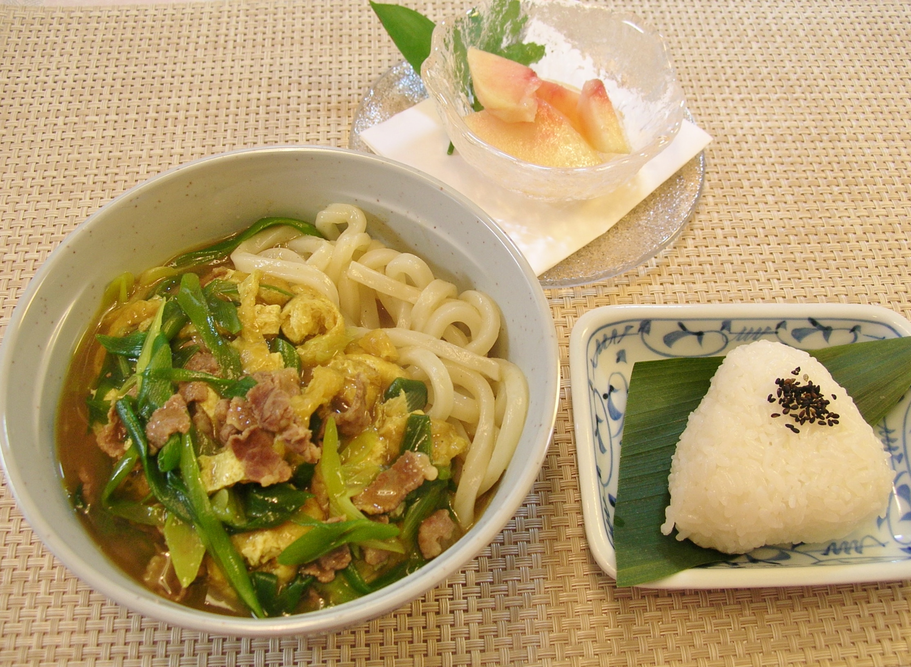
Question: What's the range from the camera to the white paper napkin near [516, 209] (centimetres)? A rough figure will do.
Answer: Its depth is about 31 centimetres.

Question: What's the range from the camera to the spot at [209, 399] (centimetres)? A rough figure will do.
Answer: Its depth is about 21 centimetres.

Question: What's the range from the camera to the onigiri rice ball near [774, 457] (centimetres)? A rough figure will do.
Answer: Its depth is about 24 centimetres.

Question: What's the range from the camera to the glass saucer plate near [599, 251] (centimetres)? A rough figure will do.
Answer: Its depth is about 30 centimetres.

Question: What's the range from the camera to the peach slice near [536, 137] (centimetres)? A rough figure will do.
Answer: Its depth is about 30 centimetres.

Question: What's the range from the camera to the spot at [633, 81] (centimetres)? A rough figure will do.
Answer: Its depth is about 33 centimetres.

